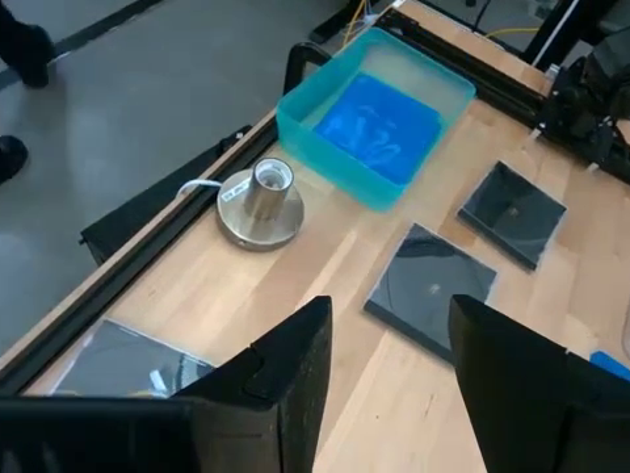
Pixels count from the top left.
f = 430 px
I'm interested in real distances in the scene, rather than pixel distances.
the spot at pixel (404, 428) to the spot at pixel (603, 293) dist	34.5 cm.
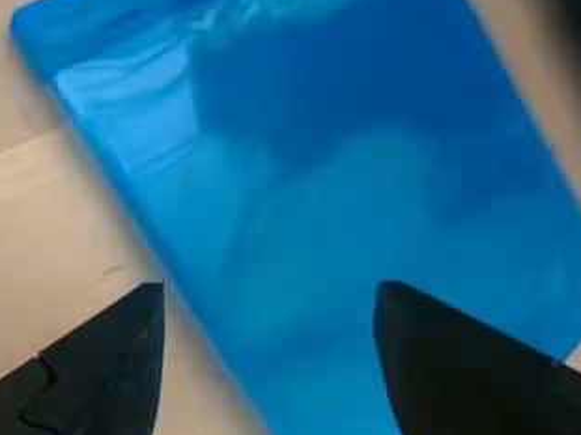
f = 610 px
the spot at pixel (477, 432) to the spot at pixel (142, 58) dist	12.7 cm.
